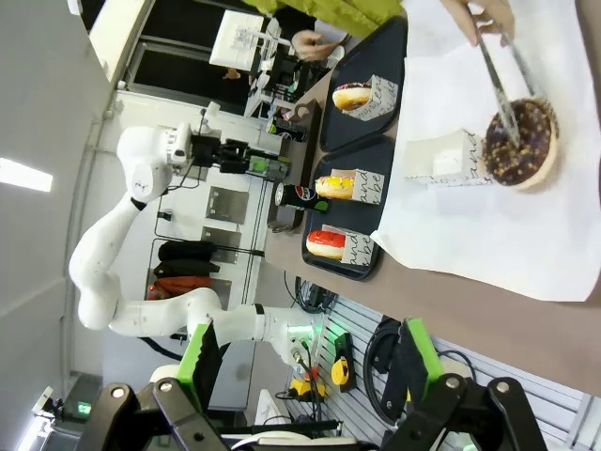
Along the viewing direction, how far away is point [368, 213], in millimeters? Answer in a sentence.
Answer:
The camera is separated from point [368, 213] by 602mm.
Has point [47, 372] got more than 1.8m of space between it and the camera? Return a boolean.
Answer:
true
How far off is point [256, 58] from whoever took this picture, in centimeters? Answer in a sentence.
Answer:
The z-distance from the camera to point [256, 58] is 273.5cm.
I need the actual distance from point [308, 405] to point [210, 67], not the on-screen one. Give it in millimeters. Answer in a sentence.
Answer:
The direct distance between point [308, 405] and point [210, 67] works out to 4573mm.
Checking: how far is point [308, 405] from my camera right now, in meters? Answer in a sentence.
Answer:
From the lens, point [308, 405] is about 0.951m away.
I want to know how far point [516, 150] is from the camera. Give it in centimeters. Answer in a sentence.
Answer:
Point [516, 150] has a depth from the camera of 27.0cm.
